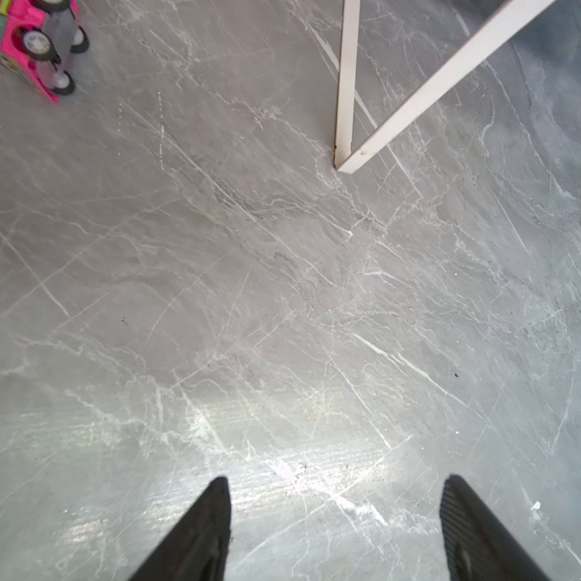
Q1. In the picture from the camera on the wrist, what's the up/down difference between the pink car at (24, 41) and the gripper's direction line? No need to be exact.
A1. up 5 in

Q2. would 8.7 in of forward travel leave the gripper short of the pink car at (24, 41)
Yes or no?
A2. no

Q3. Measure the sideways offset of the pink car at (24, 41) from the jaws. No need to be exact.
A3. left 5 in

